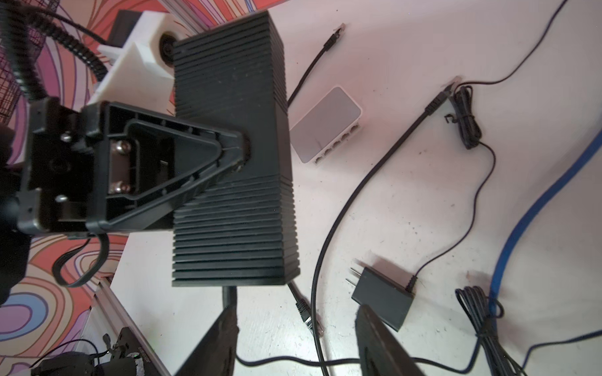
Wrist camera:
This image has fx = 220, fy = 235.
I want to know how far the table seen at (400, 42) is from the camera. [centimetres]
Around 31.3cm.
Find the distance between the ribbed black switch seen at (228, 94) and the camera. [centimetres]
Somewhere near 12.5cm.
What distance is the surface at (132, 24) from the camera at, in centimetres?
Depth: 15.0cm.
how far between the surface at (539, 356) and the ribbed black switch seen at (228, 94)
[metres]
0.285m
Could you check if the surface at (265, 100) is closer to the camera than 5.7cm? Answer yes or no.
no
